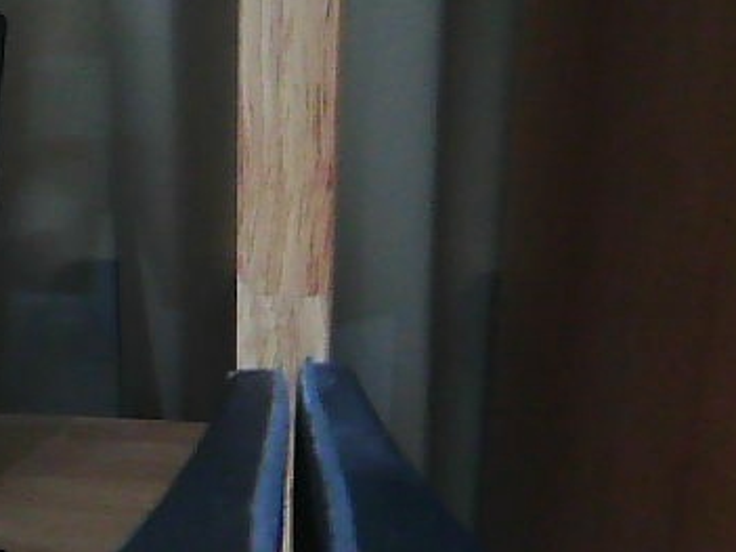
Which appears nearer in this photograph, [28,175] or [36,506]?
[36,506]

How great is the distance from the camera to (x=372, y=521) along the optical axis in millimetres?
87

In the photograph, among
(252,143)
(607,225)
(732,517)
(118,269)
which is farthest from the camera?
(118,269)

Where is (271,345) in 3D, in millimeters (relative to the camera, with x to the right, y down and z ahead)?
(-20, 15, 219)

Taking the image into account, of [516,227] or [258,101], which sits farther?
[516,227]

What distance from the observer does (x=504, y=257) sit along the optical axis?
62.8cm

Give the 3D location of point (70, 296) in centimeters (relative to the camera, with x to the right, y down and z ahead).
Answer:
(-17.8, 1.3, 61.6)

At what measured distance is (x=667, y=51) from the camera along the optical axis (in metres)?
0.451

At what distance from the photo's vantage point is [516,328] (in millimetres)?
626

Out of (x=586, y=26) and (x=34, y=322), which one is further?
(x=34, y=322)

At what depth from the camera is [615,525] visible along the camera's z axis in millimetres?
551

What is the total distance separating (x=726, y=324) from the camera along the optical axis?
1.377 feet

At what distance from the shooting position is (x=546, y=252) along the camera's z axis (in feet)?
1.922

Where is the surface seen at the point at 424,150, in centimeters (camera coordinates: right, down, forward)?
(3.4, -7.5, 61.7)

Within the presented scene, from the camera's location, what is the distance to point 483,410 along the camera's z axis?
0.669 metres

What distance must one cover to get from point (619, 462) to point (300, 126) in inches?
15.07

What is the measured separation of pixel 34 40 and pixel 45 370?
0.205 metres

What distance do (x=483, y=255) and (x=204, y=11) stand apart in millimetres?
220

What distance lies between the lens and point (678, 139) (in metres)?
0.447

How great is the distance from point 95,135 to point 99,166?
1.9cm

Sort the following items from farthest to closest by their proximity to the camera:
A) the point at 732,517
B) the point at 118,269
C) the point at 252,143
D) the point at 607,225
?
the point at 118,269
the point at 607,225
the point at 732,517
the point at 252,143

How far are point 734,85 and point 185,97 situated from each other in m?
0.304

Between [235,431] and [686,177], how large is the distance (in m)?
0.374
